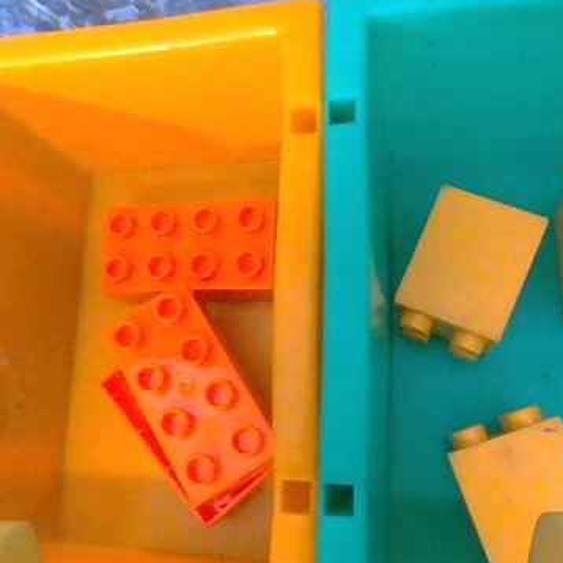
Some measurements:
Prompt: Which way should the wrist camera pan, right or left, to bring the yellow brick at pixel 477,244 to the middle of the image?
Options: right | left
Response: right

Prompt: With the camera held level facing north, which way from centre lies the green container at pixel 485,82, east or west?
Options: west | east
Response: east

